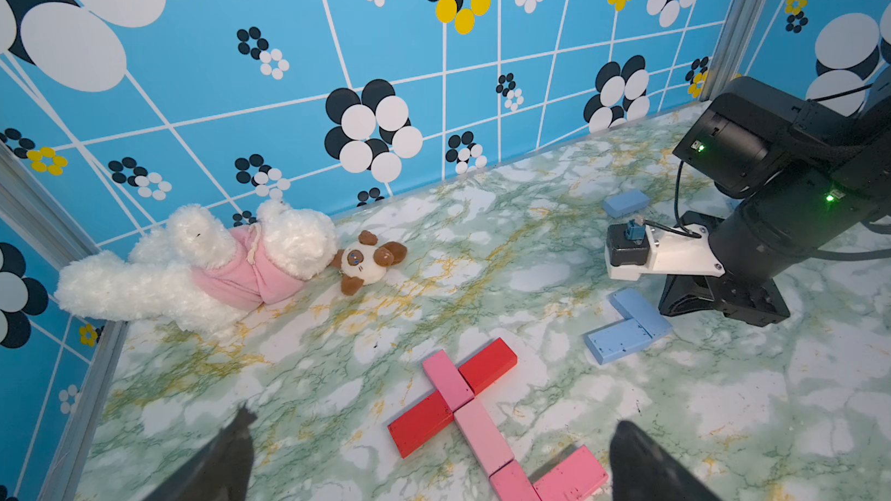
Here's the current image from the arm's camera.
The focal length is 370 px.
Q1. What up/down adjustment of the end effector, in its own frame, centers it on the pink foot block at <576, 478>?
A. 9.3 inches down
B. 9.3 inches up
A1. A

Q2. hmm, the pink foot block at <576, 478>... left of my hand or right?
A. left
B. right
A2. B

Q3. The pink foot block at <576, 478>: how far in front of the fingers, along the direction the hand points?
A. 5.2 inches
B. 11.4 inches
C. 2.4 inches
D. 24.7 inches
A3. A

